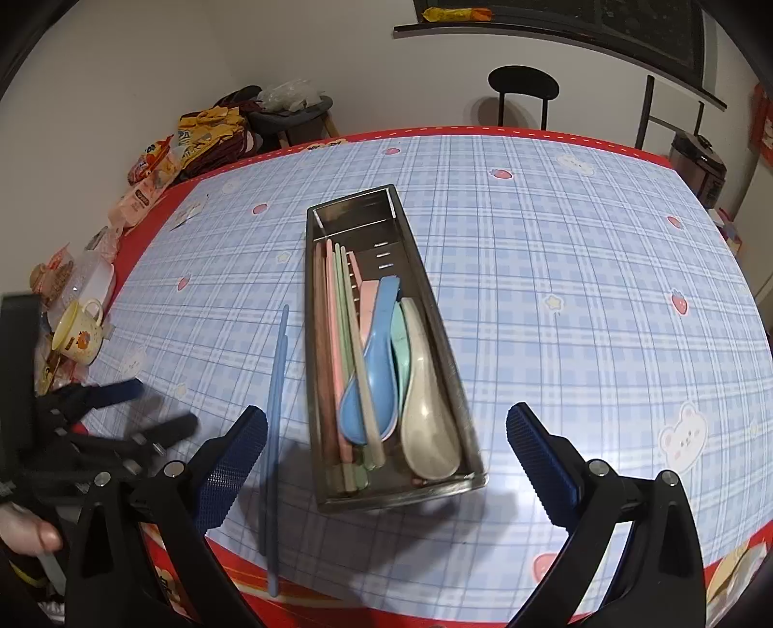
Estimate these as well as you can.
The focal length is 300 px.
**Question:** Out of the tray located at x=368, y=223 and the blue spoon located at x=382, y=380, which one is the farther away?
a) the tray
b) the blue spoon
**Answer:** a) the tray

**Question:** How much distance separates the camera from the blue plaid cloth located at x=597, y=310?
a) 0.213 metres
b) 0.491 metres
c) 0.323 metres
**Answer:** a) 0.213 metres

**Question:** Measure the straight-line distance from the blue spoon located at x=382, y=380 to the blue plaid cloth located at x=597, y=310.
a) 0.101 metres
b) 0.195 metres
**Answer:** b) 0.195 metres

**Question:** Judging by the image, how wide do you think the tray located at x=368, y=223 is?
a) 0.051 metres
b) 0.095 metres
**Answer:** b) 0.095 metres

